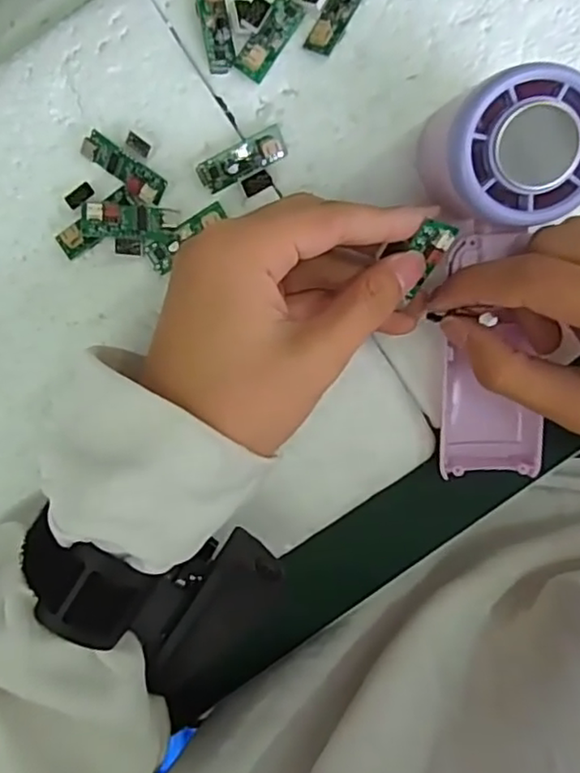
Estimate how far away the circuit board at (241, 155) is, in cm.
27.8
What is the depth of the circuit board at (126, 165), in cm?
27.4
